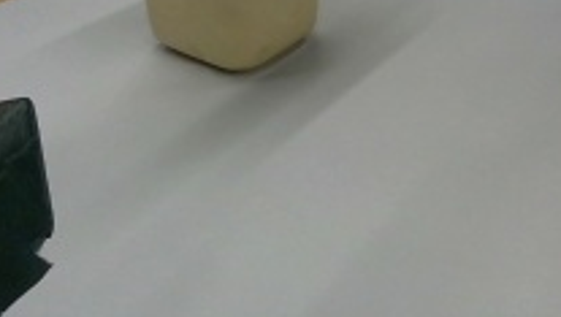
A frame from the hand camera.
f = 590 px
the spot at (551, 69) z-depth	13.1 in
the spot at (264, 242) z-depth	9.2 in
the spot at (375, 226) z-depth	9.4 in
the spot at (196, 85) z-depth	12.8 in
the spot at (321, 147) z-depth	11.0 in
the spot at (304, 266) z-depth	8.8 in
